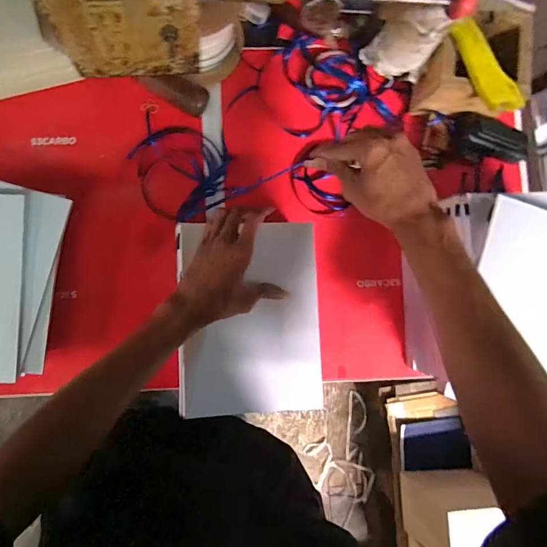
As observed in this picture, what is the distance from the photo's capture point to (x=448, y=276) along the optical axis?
34.2 cm

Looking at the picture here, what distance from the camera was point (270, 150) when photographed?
555 millimetres

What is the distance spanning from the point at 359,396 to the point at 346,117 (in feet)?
3.375

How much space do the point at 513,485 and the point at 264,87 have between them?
0.532 metres

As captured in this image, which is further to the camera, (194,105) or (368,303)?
(368,303)

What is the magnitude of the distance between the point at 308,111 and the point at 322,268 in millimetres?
232

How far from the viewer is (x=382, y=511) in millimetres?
1272

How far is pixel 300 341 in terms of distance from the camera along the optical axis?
1.563 ft

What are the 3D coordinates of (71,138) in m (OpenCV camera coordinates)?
(-0.297, -0.198, 0.497)

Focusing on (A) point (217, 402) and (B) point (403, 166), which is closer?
(B) point (403, 166)

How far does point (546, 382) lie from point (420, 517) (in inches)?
42.60

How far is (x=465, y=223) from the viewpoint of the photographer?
48.7cm

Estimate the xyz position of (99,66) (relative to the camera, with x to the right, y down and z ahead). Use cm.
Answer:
(-16.7, -19.7, 32.4)

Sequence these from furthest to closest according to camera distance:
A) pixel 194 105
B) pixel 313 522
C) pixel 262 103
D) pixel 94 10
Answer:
pixel 262 103 → pixel 194 105 → pixel 313 522 → pixel 94 10

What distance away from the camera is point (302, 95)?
56.0cm

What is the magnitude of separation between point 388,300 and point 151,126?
423 millimetres

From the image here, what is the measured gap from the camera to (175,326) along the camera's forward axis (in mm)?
381

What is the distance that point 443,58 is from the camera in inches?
20.71

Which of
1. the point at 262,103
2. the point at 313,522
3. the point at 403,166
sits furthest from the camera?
the point at 262,103

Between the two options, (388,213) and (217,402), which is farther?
(217,402)

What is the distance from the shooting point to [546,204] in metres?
0.569

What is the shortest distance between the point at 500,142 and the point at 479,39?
14.5cm

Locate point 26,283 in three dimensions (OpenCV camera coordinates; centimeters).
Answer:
(-31.2, 1.2, 42.5)
